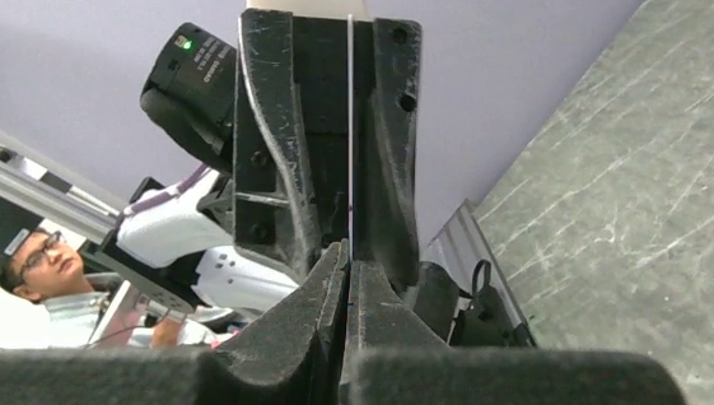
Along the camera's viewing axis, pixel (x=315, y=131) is 21.5 centimeters out.
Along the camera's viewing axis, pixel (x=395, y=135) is 20.4 centimeters out.
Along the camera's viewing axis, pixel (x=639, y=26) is 64.8 centimeters out.
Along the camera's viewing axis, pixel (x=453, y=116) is 74.8 centimeters out.
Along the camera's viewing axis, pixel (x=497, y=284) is 63.6 centimeters out.
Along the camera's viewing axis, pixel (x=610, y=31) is 69.9 centimeters out.
